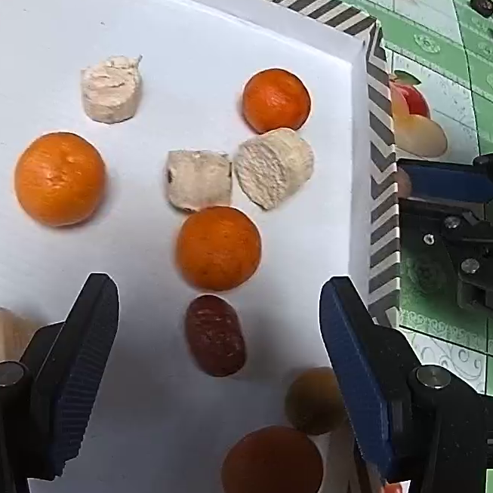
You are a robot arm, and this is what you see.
width across the red date - 19 millimeters.
estimated 3D distance, the red date at (x=212, y=321) to the large orange at (x=61, y=168) - 73 millimeters.
the large orange at (x=61, y=168) depth from viewpoint - 152 millimeters.
